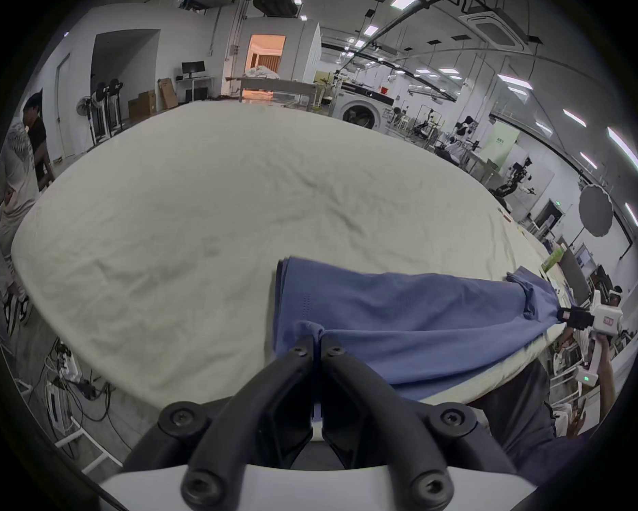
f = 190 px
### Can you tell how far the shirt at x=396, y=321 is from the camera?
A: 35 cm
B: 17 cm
B

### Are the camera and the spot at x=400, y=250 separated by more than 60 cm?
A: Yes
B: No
B

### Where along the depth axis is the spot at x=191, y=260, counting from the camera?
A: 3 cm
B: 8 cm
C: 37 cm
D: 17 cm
D

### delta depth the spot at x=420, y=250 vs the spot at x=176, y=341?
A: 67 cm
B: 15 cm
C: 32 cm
B

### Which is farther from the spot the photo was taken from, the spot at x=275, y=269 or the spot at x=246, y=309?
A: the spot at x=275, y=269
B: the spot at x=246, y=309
A

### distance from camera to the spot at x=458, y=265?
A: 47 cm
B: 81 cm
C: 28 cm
C

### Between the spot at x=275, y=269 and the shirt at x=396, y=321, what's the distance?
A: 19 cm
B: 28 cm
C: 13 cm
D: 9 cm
C

